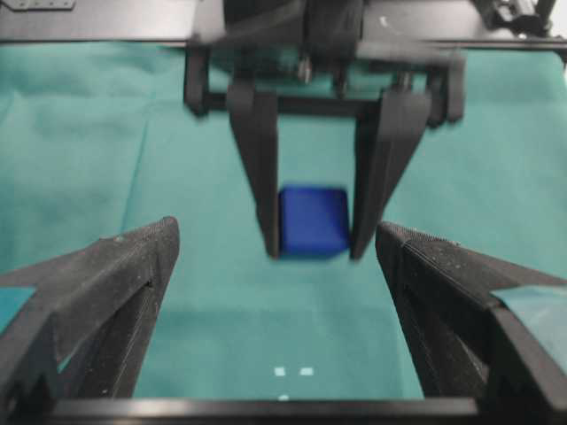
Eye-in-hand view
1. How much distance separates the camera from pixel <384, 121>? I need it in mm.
Pixel <384, 121> sits about 210 millimetres away.
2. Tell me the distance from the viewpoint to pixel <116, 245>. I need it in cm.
12.8 centimetres, roughly.
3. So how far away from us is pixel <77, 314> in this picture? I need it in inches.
Roughly 3.7 inches.
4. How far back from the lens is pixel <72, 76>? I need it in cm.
The camera is 63.6 centimetres from pixel <72, 76>.
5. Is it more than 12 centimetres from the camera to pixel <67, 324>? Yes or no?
No.
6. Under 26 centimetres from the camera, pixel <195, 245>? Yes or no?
No.
